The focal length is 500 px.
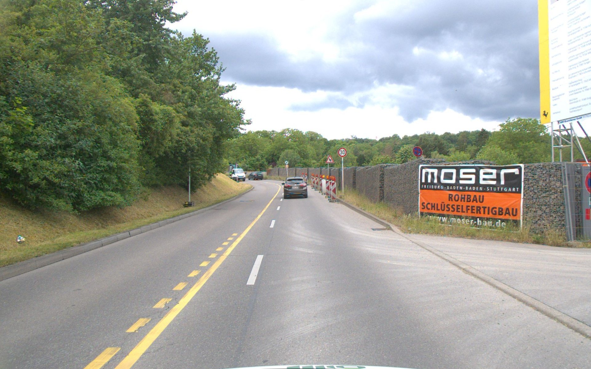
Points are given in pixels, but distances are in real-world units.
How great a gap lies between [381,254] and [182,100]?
1926 cm

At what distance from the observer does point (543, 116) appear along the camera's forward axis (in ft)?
52.0

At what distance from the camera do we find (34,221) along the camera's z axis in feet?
40.8

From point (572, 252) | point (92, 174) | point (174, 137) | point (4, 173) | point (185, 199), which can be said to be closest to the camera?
point (572, 252)

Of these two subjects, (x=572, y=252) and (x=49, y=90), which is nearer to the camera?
(x=572, y=252)

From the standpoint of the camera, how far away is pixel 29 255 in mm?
8820

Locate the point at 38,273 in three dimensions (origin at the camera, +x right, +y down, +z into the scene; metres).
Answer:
(-4.30, 1.45, 8.15)

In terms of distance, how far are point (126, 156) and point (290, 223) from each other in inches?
234

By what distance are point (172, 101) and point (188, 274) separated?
62.3 feet

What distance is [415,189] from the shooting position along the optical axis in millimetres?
16379

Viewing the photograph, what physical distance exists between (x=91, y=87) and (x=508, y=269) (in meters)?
13.2

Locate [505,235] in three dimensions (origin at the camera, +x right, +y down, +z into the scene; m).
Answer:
(5.26, 1.31, 12.73)

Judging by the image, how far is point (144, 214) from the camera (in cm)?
2007

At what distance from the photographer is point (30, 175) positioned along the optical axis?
478 inches

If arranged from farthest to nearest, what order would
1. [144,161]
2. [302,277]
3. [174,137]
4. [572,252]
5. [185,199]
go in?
[185,199] → [174,137] → [144,161] → [572,252] → [302,277]

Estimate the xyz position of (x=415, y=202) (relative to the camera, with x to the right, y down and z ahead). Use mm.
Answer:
(3804, 658, 16489)

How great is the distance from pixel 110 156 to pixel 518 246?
1224 cm

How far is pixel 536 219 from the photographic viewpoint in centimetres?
1278

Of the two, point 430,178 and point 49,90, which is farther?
point 430,178

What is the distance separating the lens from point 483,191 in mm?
13995

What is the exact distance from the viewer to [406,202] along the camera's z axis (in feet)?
58.7

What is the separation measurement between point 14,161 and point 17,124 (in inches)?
40.5

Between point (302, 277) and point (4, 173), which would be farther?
point (4, 173)
